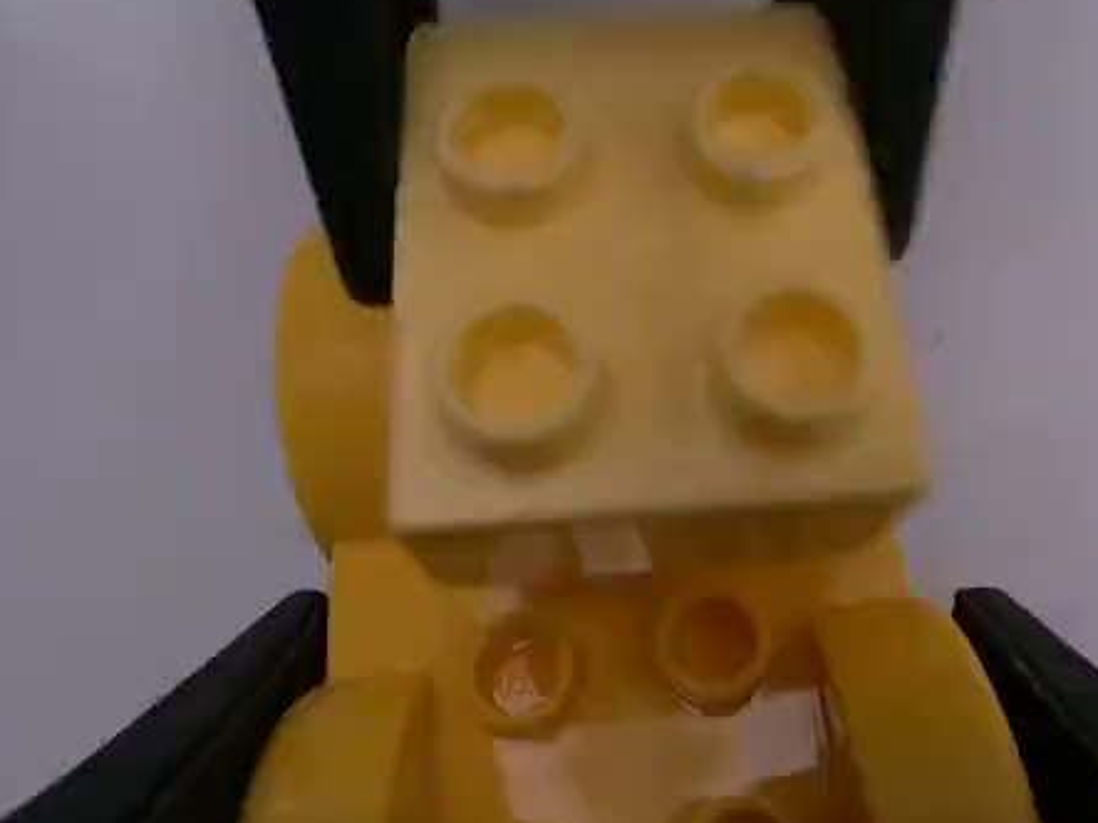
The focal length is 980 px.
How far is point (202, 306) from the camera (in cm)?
12.4
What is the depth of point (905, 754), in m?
0.06
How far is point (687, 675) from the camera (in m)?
0.07
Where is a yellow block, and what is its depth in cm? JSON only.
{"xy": [655, 365], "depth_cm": 5.9}
